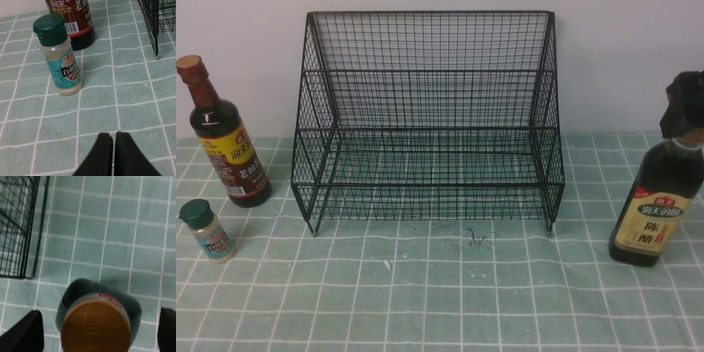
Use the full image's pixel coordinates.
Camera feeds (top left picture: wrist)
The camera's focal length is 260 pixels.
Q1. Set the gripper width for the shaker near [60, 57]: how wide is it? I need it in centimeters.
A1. 3.5 centimeters

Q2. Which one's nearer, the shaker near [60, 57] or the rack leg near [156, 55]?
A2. The shaker

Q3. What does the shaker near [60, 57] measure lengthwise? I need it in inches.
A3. 4.2 inches

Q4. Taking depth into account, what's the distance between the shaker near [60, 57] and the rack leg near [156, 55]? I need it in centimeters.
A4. 14.4 centimeters

